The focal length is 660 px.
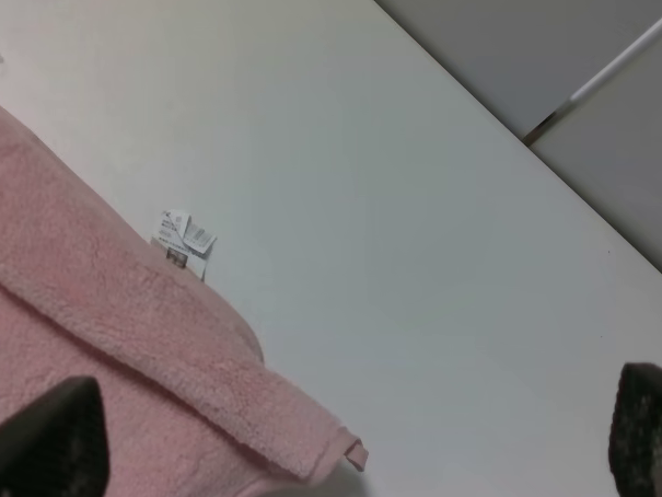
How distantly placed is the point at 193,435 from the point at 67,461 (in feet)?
0.608

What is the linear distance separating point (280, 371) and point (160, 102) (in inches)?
5.79

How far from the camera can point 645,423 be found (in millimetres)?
98

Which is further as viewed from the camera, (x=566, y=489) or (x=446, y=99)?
(x=446, y=99)

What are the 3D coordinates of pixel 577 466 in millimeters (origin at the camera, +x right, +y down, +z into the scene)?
(129, 114, 351)

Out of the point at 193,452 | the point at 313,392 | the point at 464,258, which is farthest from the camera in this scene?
the point at 464,258

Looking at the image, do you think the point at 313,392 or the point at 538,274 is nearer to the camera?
the point at 313,392

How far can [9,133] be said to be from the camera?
0.281m

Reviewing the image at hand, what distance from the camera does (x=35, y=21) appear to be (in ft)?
1.082

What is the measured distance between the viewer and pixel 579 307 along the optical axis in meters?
0.384

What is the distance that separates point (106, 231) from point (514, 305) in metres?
0.218

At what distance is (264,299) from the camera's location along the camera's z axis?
32.3 centimetres

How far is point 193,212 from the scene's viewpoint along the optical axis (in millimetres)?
326

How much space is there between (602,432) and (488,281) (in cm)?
10.1

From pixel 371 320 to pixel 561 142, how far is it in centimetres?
16.4

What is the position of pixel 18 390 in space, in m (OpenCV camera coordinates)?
(-0.123, 0.056, 0.266)

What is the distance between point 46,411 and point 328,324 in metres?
0.240

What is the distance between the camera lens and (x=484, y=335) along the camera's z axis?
357 millimetres

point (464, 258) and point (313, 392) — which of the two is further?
point (464, 258)

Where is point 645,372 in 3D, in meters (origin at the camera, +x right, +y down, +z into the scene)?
(0.047, 0.018, 0.100)

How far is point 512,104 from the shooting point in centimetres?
40.0

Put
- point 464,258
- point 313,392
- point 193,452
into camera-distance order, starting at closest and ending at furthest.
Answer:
point 193,452 → point 313,392 → point 464,258

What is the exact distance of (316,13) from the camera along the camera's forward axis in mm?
392
